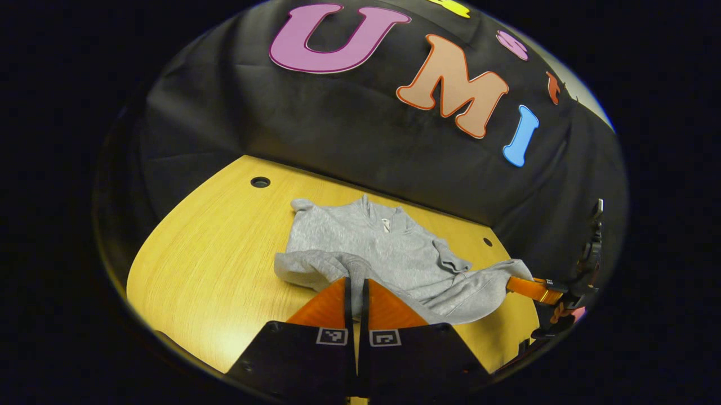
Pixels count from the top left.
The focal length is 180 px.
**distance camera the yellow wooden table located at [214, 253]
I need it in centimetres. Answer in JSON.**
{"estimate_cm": 20.6}

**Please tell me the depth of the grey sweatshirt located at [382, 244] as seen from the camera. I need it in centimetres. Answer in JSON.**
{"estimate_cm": 34.4}

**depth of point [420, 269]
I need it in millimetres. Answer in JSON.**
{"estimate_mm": 310}

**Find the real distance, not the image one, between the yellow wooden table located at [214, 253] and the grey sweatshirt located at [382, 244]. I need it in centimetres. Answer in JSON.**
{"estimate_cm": 30.5}

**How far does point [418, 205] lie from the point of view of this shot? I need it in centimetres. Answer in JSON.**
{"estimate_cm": 59.5}

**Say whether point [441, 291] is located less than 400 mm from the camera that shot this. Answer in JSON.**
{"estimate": true}

